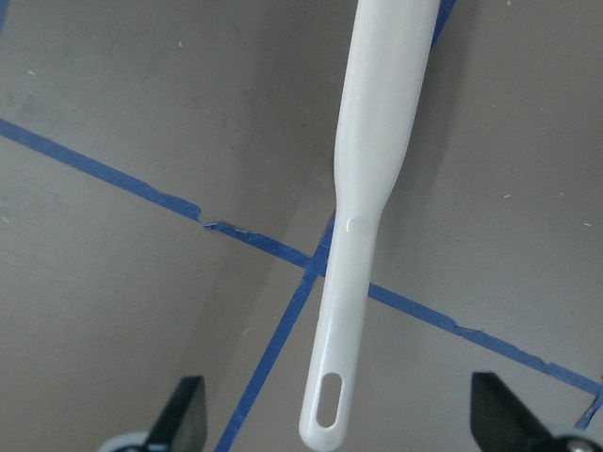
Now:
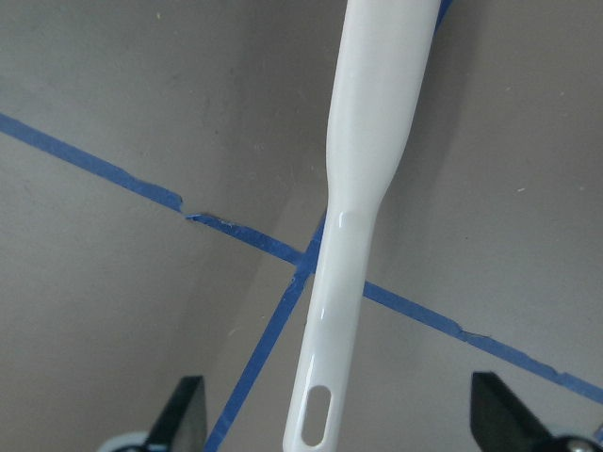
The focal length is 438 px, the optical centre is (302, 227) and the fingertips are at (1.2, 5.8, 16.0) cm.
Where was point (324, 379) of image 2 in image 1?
[336, 367]
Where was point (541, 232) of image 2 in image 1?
[526, 234]
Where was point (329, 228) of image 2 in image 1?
[338, 232]
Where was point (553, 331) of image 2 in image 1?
[539, 325]
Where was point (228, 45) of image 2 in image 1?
[242, 70]
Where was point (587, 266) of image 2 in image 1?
[568, 265]
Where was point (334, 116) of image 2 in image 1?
[341, 128]
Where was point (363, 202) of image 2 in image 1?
[368, 209]
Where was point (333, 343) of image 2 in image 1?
[340, 337]
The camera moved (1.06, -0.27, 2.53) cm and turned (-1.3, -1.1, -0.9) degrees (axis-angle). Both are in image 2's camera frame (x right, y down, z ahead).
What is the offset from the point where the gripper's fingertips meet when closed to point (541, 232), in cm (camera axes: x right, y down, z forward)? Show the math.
Match in image 1: (526, 234)
Lens distortion: small
With the camera's turn undone = (526, 234) rotated by (1.3, 1.1, 0.9) degrees = (537, 228)
Disparity in x = 537 - 541 = -4 px, too small to triangulate
Estimated depth ≈ 26.2 cm
Right of the camera = (x - centre x) * depth / focal length = (541 - 302) * 26.2 / 438 = 14.3 cm
Down from the camera = (y - centre y) * depth / focal length = (232 - 227) * 26.2 / 438 = 0.3 cm
Offset = (right, down, depth) - fingertips = (14.3, 0.3, 26.2) - (1.2, 5.8, 16.0) = (13.1, -5.5, 10.2) cm
If I closed now, would that point be between the fingertips? no
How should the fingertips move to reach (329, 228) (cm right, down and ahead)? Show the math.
Match in image 1: (338, 232)
Lens distortion: small
With the camera's turn undone = (338, 232) rotated by (1.3, 1.1, 0.9) degrees = (346, 223)
Disparity in x = 346 - 329 = 17 px
Pixels from centre = 346 - 302 = 44 px
Depth = (focal length * move right - pixels from centre * move ahead) / disparity = (438 * 1.06 - 44 * 2.53) / 17 = (464.28 - 111.32) / 17 = 352.96 / 17 = 20.8 cm
Right of the camera = (x - centre x) * depth / focal length = (329 - 302) * 20.8 / 438 = 1.3 cm
Down from the camera = (y - centre y) * depth / focal length = (228 - 227) * 20.8 / 438 = 0.0 cm
Offset = (right, down, depth) - fingertips = (1.3, 0.0, 20.8) - (1.2, 5.8, 16.0) = (0.1, -5.8, 4.8) cm
If I closed now, would that point be between the fingertips? no
